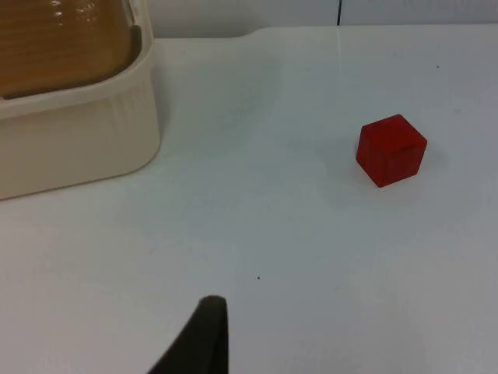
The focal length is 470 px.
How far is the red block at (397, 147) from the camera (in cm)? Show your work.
True size: about 7.7 cm
Edges: (357, 162), (424, 138)
Size in pixels = sqrt((424 - 357)^2 + (162 - 138)^2) = 71 px
Distance = focal length * true size / size in pixels = 470 * 7.7 / 71 = 51.0 cm
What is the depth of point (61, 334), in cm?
42.3
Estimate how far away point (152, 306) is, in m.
0.438
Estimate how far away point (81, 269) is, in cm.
46.8
